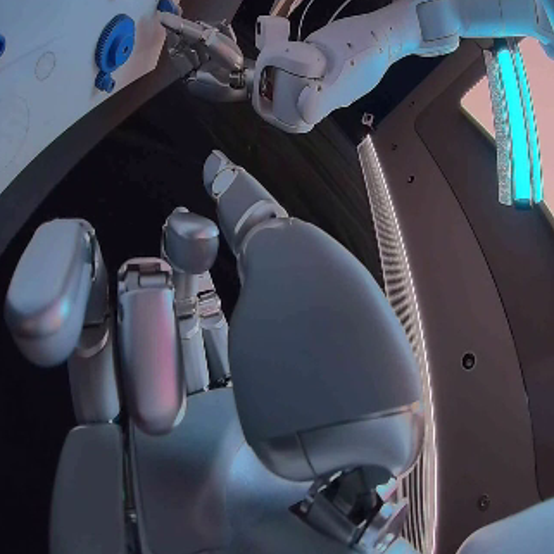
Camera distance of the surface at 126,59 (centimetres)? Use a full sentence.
From the viewpoint of this photo, the surface at 126,59 is 19 centimeters away.
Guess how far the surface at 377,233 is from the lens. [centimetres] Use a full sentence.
The surface at 377,233 appears at a camera distance of 196 centimeters.
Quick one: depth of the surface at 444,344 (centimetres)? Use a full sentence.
The distance between the lens and the surface at 444,344 is 122 centimeters.
